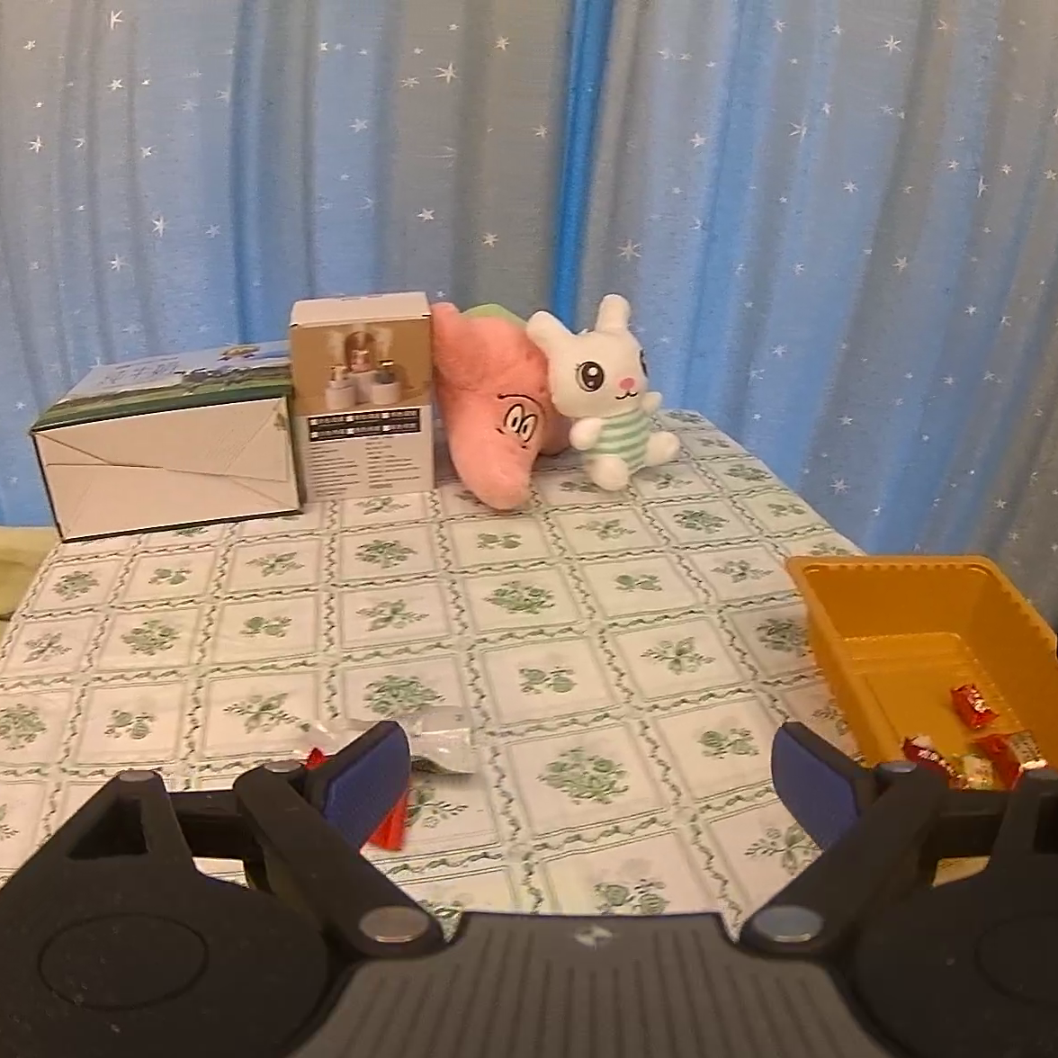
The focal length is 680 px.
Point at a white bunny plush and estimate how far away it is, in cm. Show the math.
Position in the image: (596, 367)
Endpoints: (557, 409), (647, 376)
Apparent size = √((647 - 557)² + (409 - 376)²) = 96 px
Physical size ≈ 9.7 cm
Depth = focal length × physical size / apparent size = 680 × 9.7 / 96 = 68.7 cm
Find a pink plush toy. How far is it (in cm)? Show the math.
Position in the image: (491, 375)
Endpoints: (442, 413), (547, 390)
Apparent size = √((547 - 442)² + (413 - 390)²) = 107 px
Physical size ≈ 10.8 cm
Depth = focal length × physical size / apparent size = 680 × 10.8 / 107 = 68.6 cm
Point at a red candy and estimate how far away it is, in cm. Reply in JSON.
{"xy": [971, 708], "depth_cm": 44.2}
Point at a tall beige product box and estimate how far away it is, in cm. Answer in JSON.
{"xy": [362, 359], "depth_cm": 56.8}
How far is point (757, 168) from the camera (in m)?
0.766
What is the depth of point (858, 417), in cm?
96.5
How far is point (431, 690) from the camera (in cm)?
44.5
